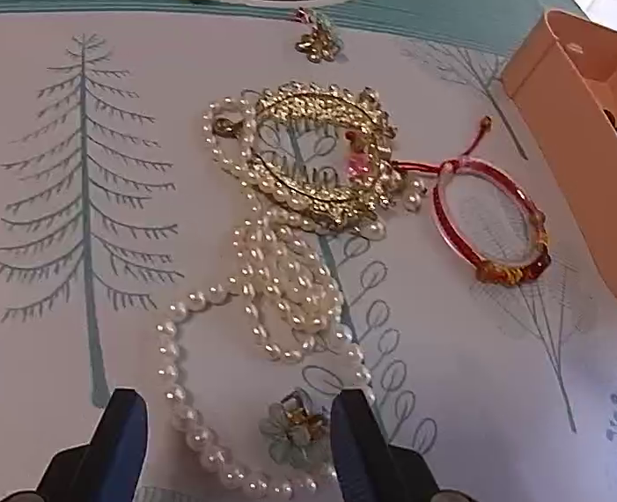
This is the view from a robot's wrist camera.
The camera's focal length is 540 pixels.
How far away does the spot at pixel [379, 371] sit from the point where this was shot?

18.2 cm.

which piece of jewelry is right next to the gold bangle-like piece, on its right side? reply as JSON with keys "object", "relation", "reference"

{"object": "red cord bracelet", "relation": "right of", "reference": "gold bangle-like piece"}

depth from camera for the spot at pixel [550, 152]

Approximately 27.3 cm.

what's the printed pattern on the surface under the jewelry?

It has line drawings of trees and leafy branches.

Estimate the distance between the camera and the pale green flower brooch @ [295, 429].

Looks like 15.8 cm.

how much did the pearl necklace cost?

Can't tell its price from a photo.

